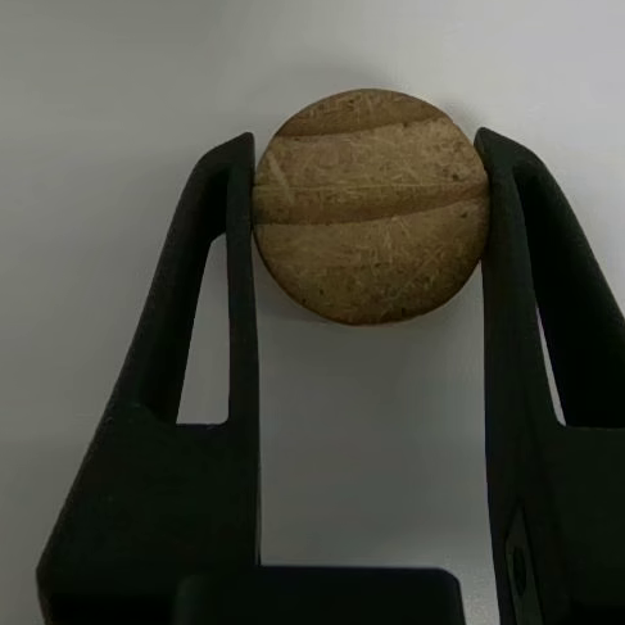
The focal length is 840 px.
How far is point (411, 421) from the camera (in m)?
0.14
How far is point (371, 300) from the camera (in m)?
0.11
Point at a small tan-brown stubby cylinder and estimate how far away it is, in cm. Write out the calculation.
Position in the image: (372, 184)
Endpoints: (253, 206), (487, 206)
Size in the image = 487 - 253 = 234 px
True size ≈ 3.0 cm
Distance = focal length · true size / size in the image = 840 · 3.0 / 234 = 10.8 cm
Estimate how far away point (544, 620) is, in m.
0.07
